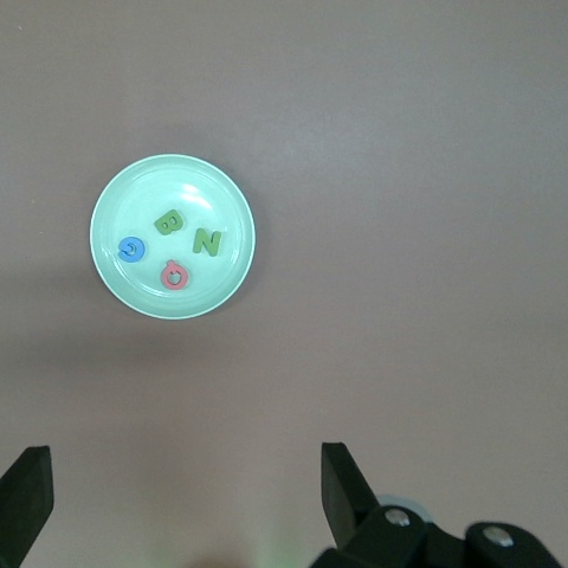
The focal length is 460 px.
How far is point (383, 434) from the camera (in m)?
0.619
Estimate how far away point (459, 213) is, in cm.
56.5
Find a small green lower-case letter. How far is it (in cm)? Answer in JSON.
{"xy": [202, 241], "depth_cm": 57.0}
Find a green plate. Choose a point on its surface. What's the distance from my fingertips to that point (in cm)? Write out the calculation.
Where the fingertips would meet: at (186, 452), depth ≈ 16.4 cm
Green plate: at (173, 236), depth ≈ 57.1 cm
Ahead = object depth - fingertip depth = 57.1 - 16.4 = 40.7 cm
Right of the fingertips ≈ -4.3 cm
Down from the fingertips ≈ -12.2 cm
Total distance = √(ahead² + right² + down²) = √(40.7² + (-4.3)² + (-12.2)²) = 42.7 cm
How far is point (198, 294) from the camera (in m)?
0.580
